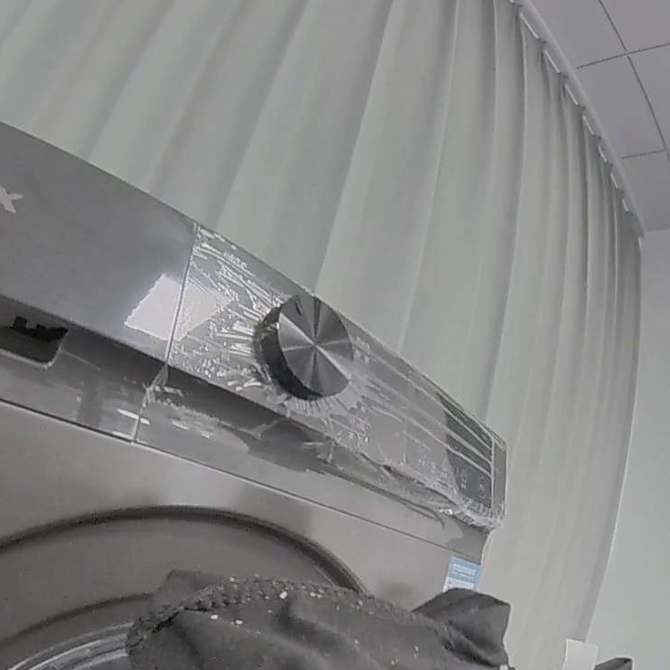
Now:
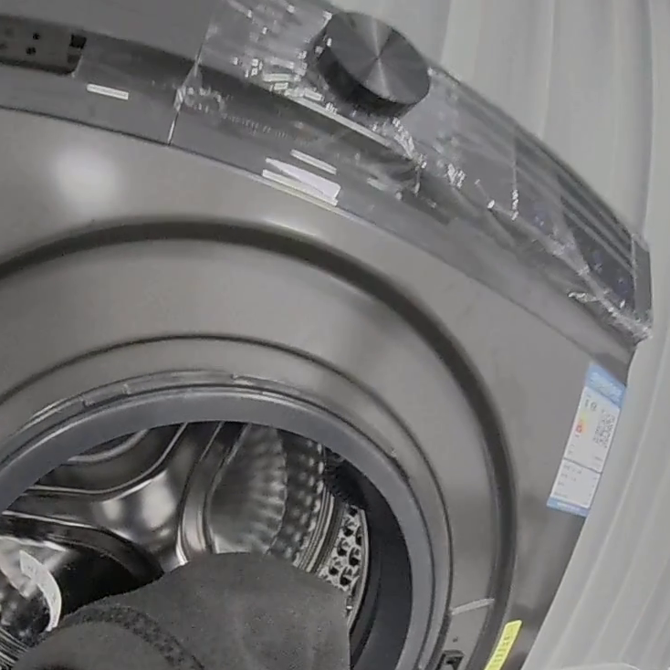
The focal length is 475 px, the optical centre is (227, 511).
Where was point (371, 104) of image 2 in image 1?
[303, 393]
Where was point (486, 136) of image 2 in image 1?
[388, 393]
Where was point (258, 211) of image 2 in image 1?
[205, 495]
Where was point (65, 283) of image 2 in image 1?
[36, 560]
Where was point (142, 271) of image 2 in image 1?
[103, 546]
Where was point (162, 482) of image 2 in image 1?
hidden
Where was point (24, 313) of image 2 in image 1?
out of view
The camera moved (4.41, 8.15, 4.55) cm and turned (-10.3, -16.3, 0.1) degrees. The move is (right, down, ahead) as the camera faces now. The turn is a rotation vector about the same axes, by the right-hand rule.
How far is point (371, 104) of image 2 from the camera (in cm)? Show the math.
Same point in image 1: (303, 393)
Lens distortion: too large to triangulate
Depth by eye ≈ 17.3 cm
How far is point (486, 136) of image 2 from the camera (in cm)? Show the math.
Same point in image 1: (388, 393)
Lens distortion: too large to triangulate
Depth by eye ≈ 20.5 cm
